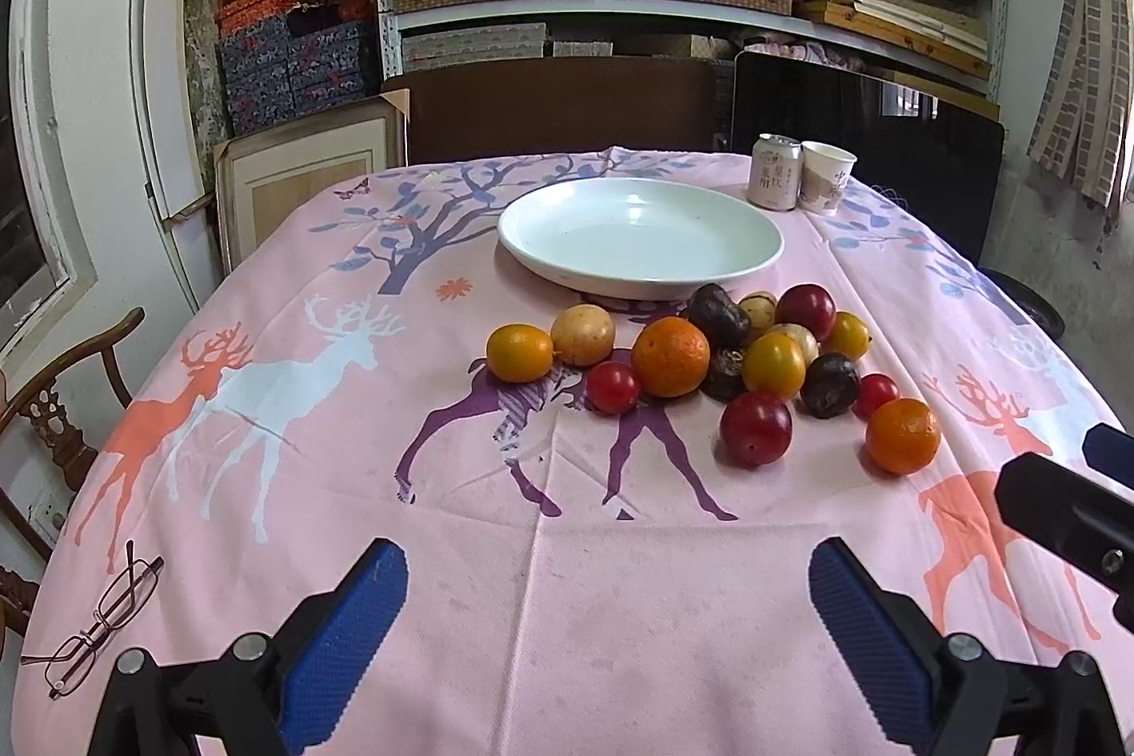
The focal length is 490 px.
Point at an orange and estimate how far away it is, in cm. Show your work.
Location: (669, 351)
Opposite edges: (654, 322), (688, 392)
Size in pixels = √((688 - 654)² + (392 - 322)²) = 78 px
Real size ≈ 4.4 cm
Distance = focal length · real size / size in pixels = 490 · 4.4 / 78 = 27.6 cm
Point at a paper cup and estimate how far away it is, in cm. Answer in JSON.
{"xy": [824, 170], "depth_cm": 51.1}
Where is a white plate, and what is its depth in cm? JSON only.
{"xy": [620, 239], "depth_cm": 45.0}
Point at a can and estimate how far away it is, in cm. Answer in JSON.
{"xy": [776, 156], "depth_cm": 51.1}
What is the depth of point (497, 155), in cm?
116.3
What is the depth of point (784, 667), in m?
0.171
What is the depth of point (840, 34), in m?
0.993
